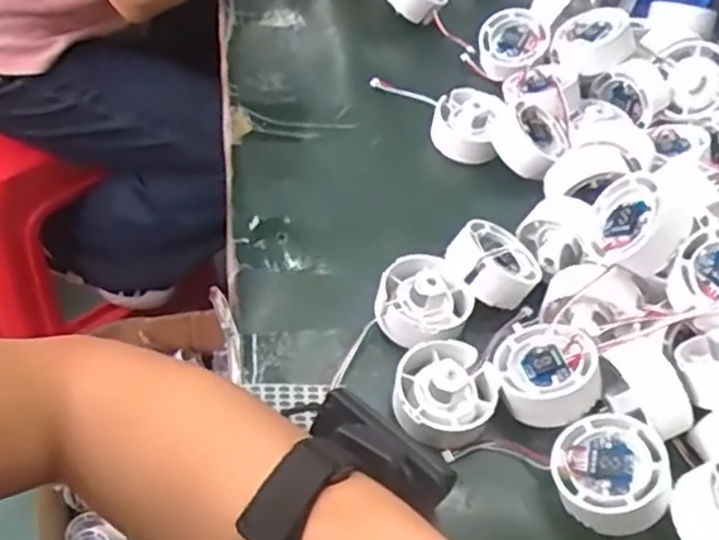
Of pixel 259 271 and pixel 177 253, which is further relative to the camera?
pixel 177 253

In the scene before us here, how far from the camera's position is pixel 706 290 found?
402 mm

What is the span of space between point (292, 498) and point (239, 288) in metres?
0.172

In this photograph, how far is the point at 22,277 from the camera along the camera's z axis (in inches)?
38.39

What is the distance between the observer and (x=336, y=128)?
55.0 cm

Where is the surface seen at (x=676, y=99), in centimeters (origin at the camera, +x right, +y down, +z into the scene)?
(23.2, -12.5, 55.5)

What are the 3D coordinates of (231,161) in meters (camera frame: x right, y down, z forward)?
(-0.089, -0.076, 0.524)

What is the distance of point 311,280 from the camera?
0.464m

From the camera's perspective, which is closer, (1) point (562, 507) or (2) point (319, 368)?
(1) point (562, 507)

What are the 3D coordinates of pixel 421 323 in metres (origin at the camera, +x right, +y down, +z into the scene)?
(0.036, 0.031, 0.435)

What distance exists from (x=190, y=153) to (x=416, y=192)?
43.7cm

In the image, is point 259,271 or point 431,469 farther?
point 259,271

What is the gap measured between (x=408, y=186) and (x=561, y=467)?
0.230 metres

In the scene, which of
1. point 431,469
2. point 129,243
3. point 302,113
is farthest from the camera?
point 129,243

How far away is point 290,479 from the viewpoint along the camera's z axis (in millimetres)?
309

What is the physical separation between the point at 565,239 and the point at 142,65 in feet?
1.823

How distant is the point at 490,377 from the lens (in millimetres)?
407

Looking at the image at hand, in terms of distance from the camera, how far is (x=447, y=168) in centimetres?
54.8

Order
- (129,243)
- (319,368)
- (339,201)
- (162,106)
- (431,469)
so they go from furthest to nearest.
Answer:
(129,243)
(162,106)
(339,201)
(319,368)
(431,469)

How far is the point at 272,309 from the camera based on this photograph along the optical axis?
17.53 inches

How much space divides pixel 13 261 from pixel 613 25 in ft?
2.492

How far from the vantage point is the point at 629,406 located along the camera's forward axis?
0.393 meters

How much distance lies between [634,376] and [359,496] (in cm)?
18.1
